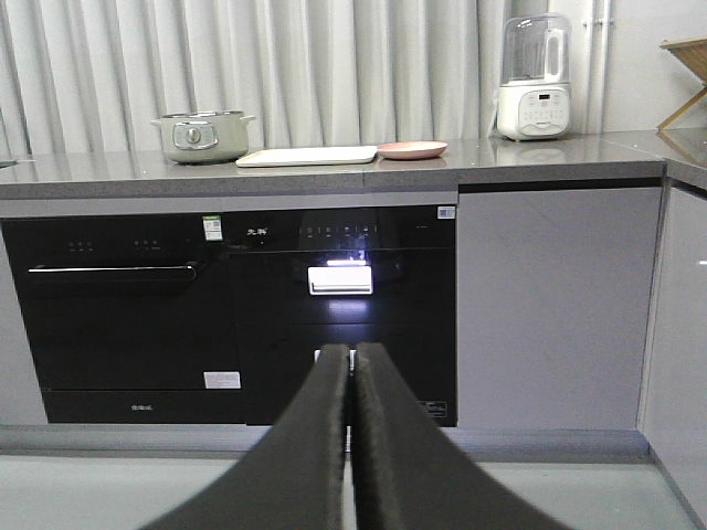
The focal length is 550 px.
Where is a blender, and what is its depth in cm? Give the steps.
Pixel: (534, 93)
Endpoints: (502, 76), (568, 76)
Span in the image = 568 - 502 = 66 px
Physical span ≈ 21.3 cm
Depth = focal length × physical span / span in the image = 550 × 21.3 / 66 = 177.5 cm
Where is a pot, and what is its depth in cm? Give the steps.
Pixel: (200, 137)
Endpoints: (161, 140), (246, 135)
Span in the image = √((246 - 161)² + (140 - 135)²) = 85 px
Physical span ≈ 24.6 cm
Depth = focal length × physical span / span in the image = 550 × 24.6 / 85 = 159.2 cm
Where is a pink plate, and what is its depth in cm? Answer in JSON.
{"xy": [391, 154], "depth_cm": 153.2}
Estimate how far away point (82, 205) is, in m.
1.411
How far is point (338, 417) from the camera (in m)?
0.087
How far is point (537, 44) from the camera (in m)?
1.664
